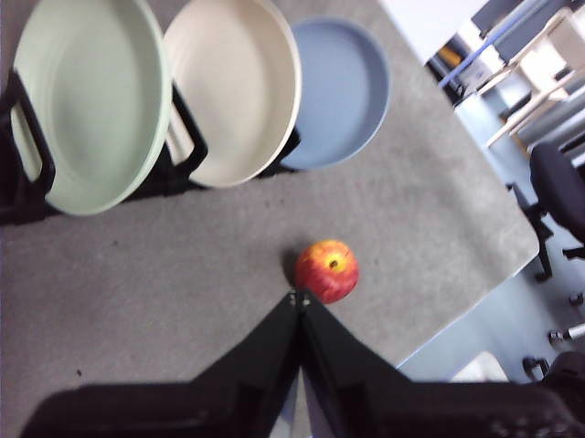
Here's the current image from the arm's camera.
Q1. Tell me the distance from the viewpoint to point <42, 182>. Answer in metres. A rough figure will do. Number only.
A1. 0.38

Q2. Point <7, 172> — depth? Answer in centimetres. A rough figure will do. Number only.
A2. 37

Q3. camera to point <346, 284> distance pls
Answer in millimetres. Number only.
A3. 461

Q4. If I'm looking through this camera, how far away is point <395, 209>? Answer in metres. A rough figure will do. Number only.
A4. 0.68

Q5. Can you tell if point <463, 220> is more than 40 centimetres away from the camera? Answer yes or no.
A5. yes

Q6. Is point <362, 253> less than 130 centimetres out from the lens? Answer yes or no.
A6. yes

